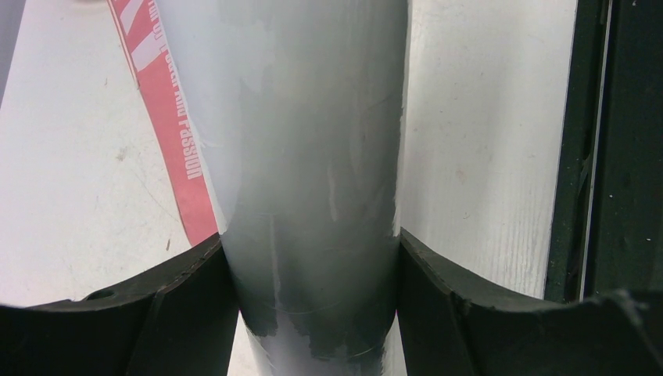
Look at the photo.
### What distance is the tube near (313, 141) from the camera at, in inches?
From the lens, the tube near (313, 141) is about 3.0 in away.

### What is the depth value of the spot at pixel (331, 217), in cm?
In camera coordinates, the spot at pixel (331, 217) has a depth of 8.7 cm.

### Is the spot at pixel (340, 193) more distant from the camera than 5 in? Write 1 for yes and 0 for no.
0

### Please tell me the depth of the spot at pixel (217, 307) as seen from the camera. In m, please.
The spot at pixel (217, 307) has a depth from the camera of 0.108 m.

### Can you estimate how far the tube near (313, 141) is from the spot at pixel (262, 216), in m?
The estimated distance from the tube near (313, 141) to the spot at pixel (262, 216) is 0.024 m.

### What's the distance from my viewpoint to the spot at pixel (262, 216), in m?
Relative to the camera, the spot at pixel (262, 216) sits at a depth of 0.087 m.

